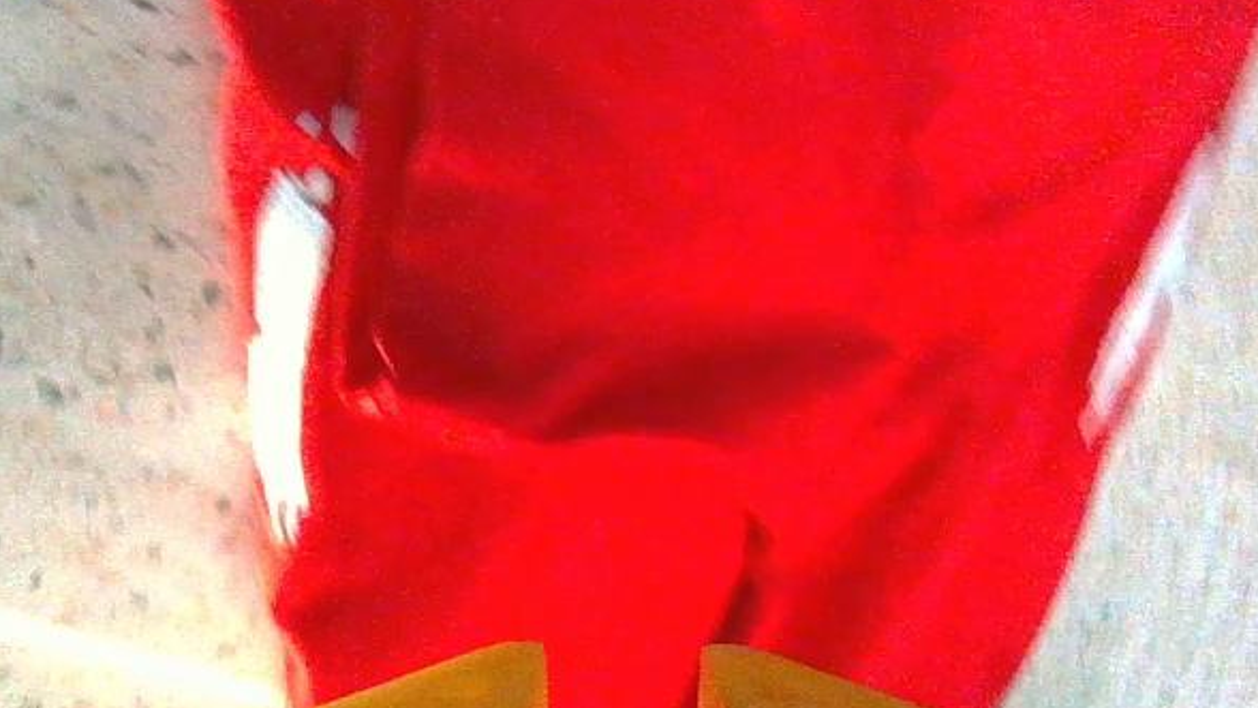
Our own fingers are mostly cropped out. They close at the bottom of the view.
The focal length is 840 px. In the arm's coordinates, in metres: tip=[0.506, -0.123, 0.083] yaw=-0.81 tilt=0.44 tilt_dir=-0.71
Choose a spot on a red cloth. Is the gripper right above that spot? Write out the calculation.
Red cloth: pixel (756, 189)
Where the gripper would land: (480, 454)
Offset right in the image ≈ 0.053 m
Offset up in the image ≈ 0.039 m
Image right, in the arm's axes = (cos(yaw), sin(yaw)) = (cos(-0.81), sin(-0.81)) = (0.689, -0.724)
Image up, in the arm's axes = (-sin(yaw), cos(yaw)) = (0.724, 0.689)
Move = offset right × image right + offset up × image up = 0.053 × (0.689, -0.724) + 0.039 × (0.724, 0.689) = (0.065, -0.012) m
New position = tip + move = (0.506, -0.123) + (0.065, -0.012) = (0.571, -0.135) m
Distance to move = √(0.065² + (-0.012)²) = 0.066 m
Lined up (within 0.02 m)? 0.066 ≥ 0.02, so no
